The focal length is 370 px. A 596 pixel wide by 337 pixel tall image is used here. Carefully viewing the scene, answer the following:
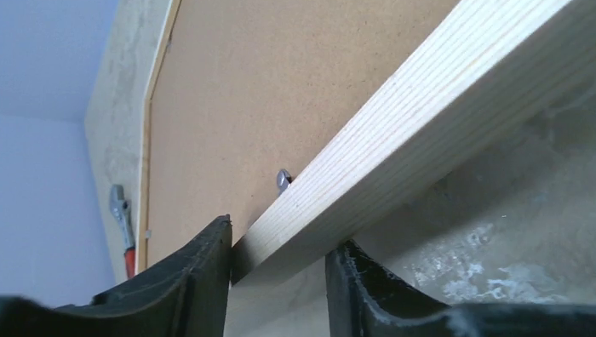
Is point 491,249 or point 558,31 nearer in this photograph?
point 558,31

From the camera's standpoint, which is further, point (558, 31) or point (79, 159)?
point (79, 159)

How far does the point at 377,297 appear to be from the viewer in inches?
2.91

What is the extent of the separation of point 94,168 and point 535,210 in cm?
79.1

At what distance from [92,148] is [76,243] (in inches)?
8.14

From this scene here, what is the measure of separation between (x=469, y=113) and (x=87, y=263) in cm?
73.7

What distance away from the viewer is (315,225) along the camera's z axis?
12.5 cm

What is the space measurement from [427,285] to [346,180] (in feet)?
0.458

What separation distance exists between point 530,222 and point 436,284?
0.064 meters

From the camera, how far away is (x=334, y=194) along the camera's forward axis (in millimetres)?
113

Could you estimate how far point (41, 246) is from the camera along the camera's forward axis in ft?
2.097

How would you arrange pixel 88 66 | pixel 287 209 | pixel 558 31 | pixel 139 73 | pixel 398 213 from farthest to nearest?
pixel 88 66 > pixel 139 73 > pixel 398 213 > pixel 287 209 > pixel 558 31

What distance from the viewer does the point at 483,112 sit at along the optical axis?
0.092 metres

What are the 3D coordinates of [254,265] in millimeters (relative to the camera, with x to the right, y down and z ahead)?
(-17, 38, 143)

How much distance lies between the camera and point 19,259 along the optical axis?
0.609m

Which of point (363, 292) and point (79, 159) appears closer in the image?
point (363, 292)

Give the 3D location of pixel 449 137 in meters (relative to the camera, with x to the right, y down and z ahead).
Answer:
(0.041, -0.008, 0.097)

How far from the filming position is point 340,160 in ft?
0.365

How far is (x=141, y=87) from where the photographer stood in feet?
1.820

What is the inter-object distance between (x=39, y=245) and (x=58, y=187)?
0.128 meters

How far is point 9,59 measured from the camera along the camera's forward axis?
652 mm

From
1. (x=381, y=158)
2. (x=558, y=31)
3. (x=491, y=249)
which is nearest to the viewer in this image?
(x=558, y=31)

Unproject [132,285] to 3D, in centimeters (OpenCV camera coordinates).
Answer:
(-3.6, 2.5, 7.9)
